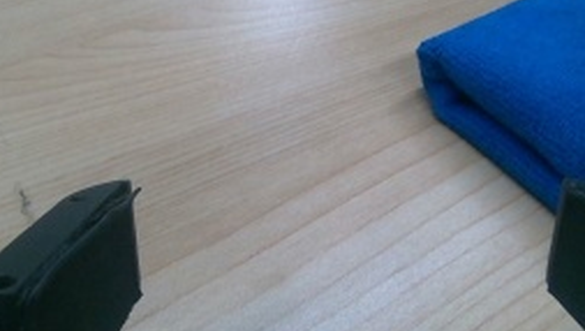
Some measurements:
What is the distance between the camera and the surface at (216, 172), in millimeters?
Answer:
Looks like 167 mm.
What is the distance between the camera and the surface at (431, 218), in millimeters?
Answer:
Looks like 163 mm.
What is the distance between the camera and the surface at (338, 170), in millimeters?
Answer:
Looks like 172 mm.
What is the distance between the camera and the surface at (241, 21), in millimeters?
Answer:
Looks like 216 mm.
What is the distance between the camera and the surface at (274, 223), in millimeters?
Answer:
Looks like 157 mm.
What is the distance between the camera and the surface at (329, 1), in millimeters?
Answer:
Looks like 230 mm.
